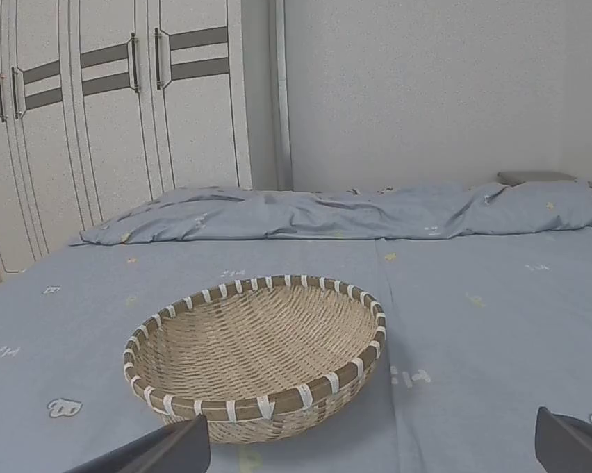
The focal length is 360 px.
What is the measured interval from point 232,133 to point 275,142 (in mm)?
503

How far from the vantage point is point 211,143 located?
1.430 meters

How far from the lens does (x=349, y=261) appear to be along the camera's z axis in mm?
734

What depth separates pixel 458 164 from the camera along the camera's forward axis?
1.781 metres

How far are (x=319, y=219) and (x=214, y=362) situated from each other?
549mm

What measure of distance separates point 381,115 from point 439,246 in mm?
1208

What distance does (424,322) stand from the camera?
0.486 metres

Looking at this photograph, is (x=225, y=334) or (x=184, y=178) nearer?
(x=225, y=334)

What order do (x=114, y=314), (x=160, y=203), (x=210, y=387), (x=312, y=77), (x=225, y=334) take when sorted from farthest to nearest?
(x=312, y=77), (x=160, y=203), (x=114, y=314), (x=225, y=334), (x=210, y=387)

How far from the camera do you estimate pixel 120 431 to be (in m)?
0.346

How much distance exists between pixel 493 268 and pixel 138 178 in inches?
55.55

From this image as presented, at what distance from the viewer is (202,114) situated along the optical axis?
139.6 centimetres

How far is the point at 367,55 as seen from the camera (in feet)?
5.583

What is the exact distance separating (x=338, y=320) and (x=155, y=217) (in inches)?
30.76

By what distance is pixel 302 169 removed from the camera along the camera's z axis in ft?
6.322

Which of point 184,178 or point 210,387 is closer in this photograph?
point 210,387

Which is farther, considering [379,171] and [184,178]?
[379,171]

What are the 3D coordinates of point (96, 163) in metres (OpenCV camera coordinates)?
(-0.880, -0.314, 1.516)

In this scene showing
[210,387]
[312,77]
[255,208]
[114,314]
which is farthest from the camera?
[312,77]

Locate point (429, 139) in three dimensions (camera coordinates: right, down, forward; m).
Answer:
(0.689, -0.516, 1.773)

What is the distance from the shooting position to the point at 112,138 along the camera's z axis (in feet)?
4.830

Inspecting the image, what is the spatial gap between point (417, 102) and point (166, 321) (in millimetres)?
1700

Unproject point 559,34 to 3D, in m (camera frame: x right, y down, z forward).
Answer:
(1.386, -1.142, 1.476)
